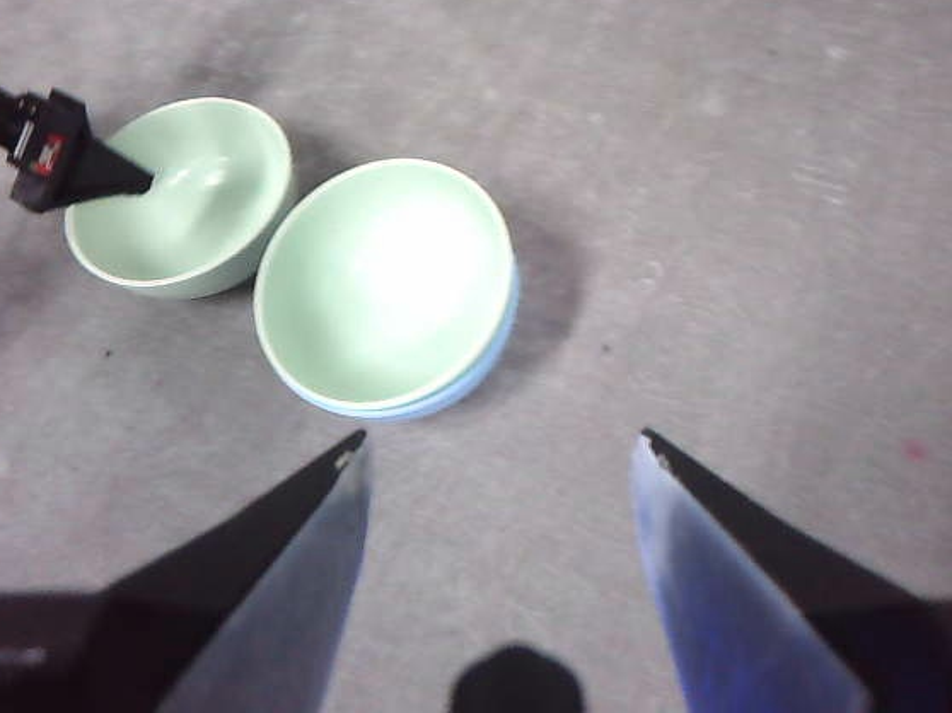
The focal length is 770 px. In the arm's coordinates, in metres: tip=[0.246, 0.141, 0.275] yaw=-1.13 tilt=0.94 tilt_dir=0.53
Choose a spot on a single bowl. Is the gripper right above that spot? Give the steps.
Single bowl: pixel (176, 210)
Going straight down, the gripper lands at: (562, 660)
Error right in the image ≈ -0.244 m
Error up in the image ≈ 0.266 m
Image right, in the arm's axes = (cos(yaw), sin(yaw)) = (cos(-1.13), sin(-1.13)) = (0.427, -0.904)
Image up, in the arm's axes = (-sin(yaw), cos(yaw)) = (0.904, 0.427)
Move = error right × image right + error up × image up = -0.244 × (0.427, -0.904) + 0.266 × (0.904, 0.427) = (0.136, 0.334) m
New position = tip + move = (0.246, 0.141) + (0.136, 0.334) = (0.382, 0.475) m
Length of the move = √(0.136² + 0.334²) = 0.361 m
Lined up (within 0.02 m)? 0.361 ≥ 0.02, so no
